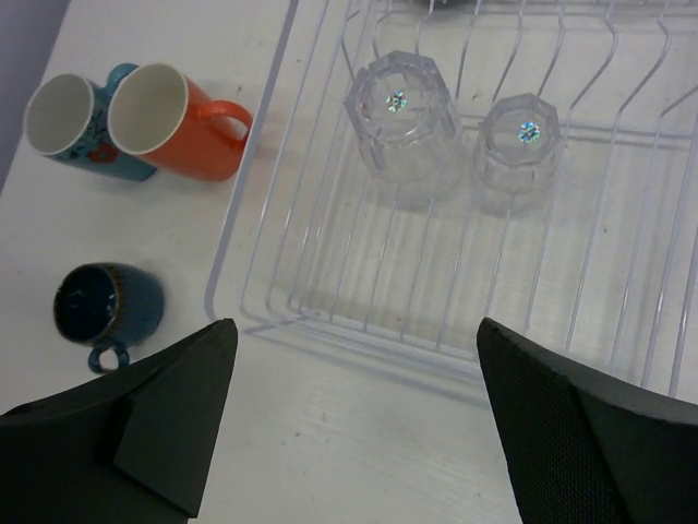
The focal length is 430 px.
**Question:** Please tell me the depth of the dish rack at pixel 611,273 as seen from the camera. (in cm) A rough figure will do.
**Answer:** The camera is separated from the dish rack at pixel 611,273 by 32 centimeters.

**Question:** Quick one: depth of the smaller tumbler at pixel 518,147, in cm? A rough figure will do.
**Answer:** In this image, the depth of the smaller tumbler at pixel 518,147 is roughly 26 centimeters.

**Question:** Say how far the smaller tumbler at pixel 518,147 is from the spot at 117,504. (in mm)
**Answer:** From the smaller tumbler at pixel 518,147 to the spot at 117,504 it is 263 millimeters.

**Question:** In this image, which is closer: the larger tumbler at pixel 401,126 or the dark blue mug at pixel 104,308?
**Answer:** Of the larger tumbler at pixel 401,126 and the dark blue mug at pixel 104,308, the lower depth value goes to the larger tumbler.

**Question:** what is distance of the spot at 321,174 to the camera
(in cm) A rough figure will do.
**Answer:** The range from the camera to the spot at 321,174 is 41 centimeters.

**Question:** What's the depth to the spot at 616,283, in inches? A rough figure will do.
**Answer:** Seen from the camera, the spot at 616,283 lies at a depth of 12 inches.

